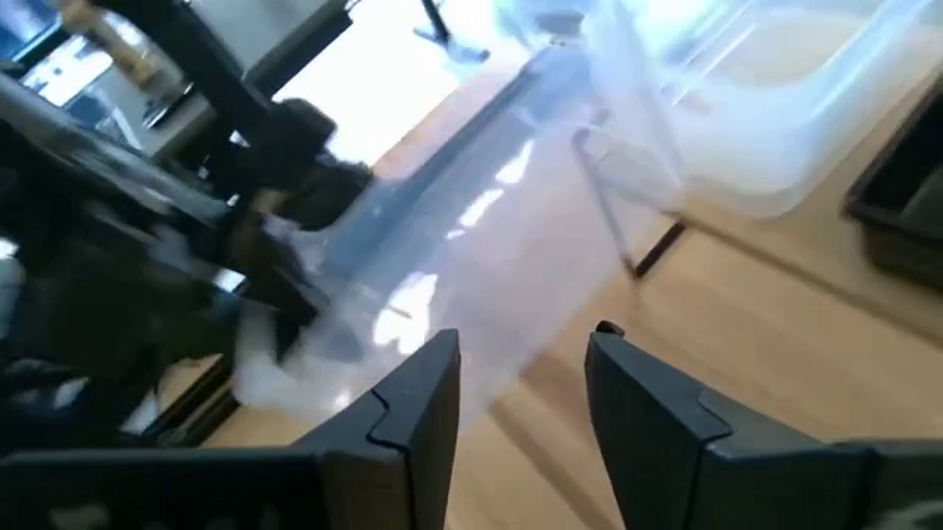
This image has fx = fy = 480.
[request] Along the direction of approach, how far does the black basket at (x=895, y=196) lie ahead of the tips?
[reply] 0.139 m.
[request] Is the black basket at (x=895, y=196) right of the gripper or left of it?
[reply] Right.
